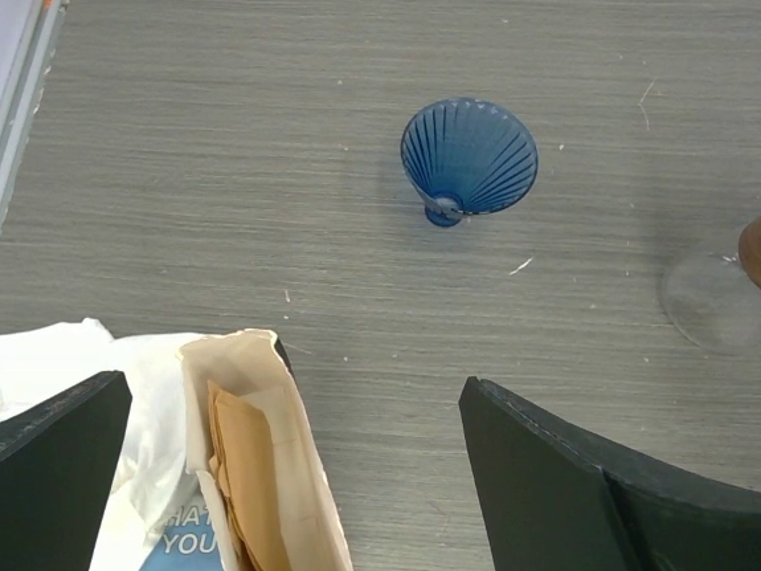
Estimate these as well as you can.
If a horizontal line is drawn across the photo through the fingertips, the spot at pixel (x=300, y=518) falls below it.
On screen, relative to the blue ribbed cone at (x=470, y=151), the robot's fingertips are lower.
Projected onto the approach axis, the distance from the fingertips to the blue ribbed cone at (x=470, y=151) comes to 29 centimetres.
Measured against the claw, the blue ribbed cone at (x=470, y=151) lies right.
